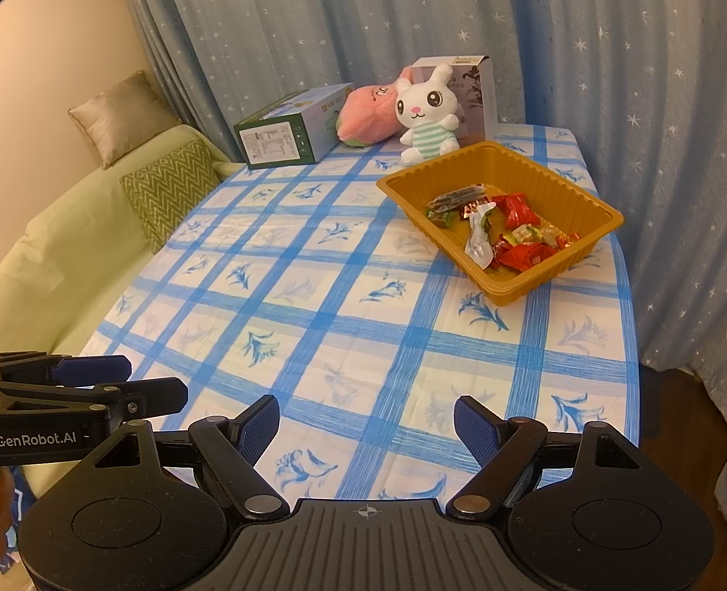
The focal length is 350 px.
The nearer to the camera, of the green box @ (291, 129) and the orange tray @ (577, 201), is the orange tray.
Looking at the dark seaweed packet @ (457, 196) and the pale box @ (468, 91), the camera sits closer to the dark seaweed packet.
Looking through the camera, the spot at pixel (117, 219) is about 1238 mm away.
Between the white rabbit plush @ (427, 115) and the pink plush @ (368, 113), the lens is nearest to the white rabbit plush.
